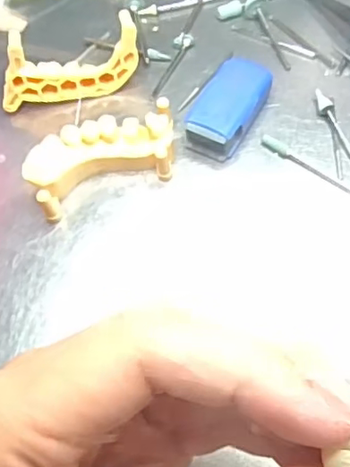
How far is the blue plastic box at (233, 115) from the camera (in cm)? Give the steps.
Opposite edges: (255, 62), (198, 153)
Real span ≈ 4.6 cm
Span in the image = sqrt((255 - 198)^2 + (153 - 62)^2) = 107 px
Focal length ≈ 570 px
Distance = focal length * real span / span in the image = 570 * 4.6 / 107 = 24.5 cm
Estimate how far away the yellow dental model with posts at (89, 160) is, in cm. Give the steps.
Opposite edges: (22, 178), (173, 120)
Real span ≈ 6.6 cm
Span in the image = sqrt((173 - 22)^2 + (178 - 120)^2) = 162 px
Distance = focal length * real span / span in the image = 570 * 6.6 / 162 = 23.2 cm
